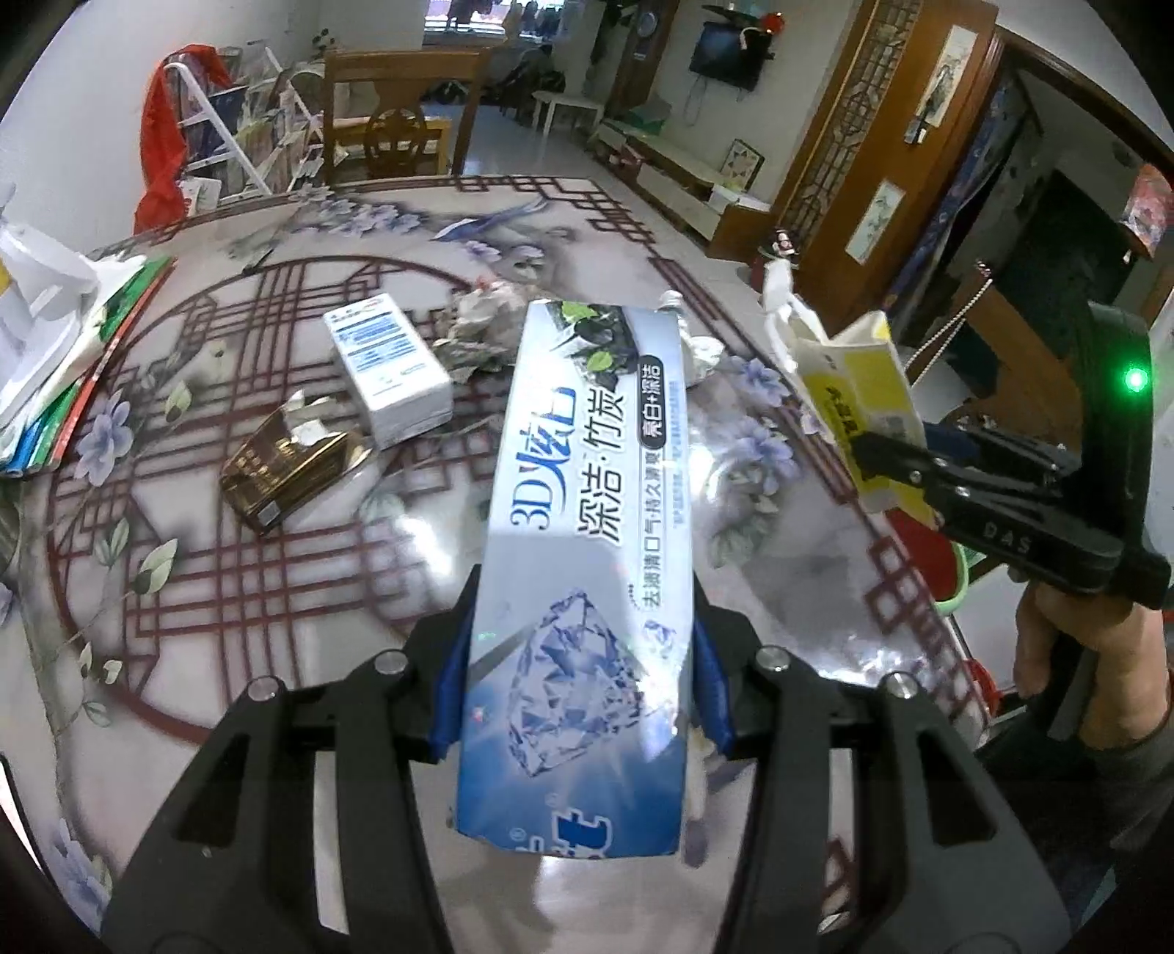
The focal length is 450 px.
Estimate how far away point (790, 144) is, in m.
2.000
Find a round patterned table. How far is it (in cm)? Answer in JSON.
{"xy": [219, 587], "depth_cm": 17.9}
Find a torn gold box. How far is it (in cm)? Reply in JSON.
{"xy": [293, 461], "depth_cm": 21.6}
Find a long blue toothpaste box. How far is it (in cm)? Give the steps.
Pixel: (587, 529)
Edges: (479, 571), (692, 589)
Apparent size = sqrt((692 - 479)^2 + (589 - 571)^2) = 214 px
True size: about 4.6 cm
Distance = focal length * true size / apparent size = 450 * 4.6 / 214 = 9.7 cm
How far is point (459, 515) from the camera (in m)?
0.246
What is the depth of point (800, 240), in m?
2.154
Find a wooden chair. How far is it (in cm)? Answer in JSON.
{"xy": [388, 124], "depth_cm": 80.2}
